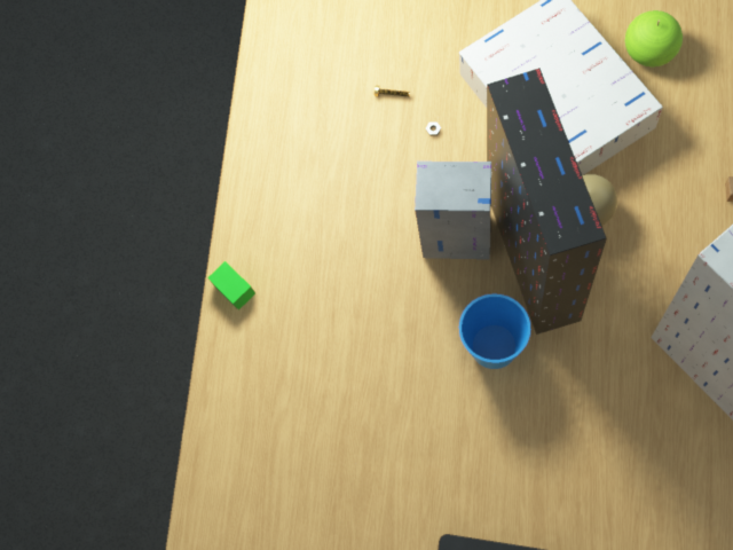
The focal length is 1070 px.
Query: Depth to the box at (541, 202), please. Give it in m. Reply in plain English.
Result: The depth is 1.06 metres.
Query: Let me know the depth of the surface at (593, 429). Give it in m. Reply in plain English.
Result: Somewhere near 1.28 metres.
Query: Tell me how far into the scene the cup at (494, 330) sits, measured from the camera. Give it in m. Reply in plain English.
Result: Maybe 1.32 metres.
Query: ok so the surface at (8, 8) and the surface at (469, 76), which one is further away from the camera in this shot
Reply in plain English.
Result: That's the surface at (8, 8).
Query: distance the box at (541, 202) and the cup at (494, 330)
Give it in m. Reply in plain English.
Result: About 0.30 metres, straight-line.
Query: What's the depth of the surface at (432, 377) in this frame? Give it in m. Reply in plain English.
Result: 1.32 metres or so.
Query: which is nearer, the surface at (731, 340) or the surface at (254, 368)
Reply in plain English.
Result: It looks like the surface at (731, 340) is nearer.
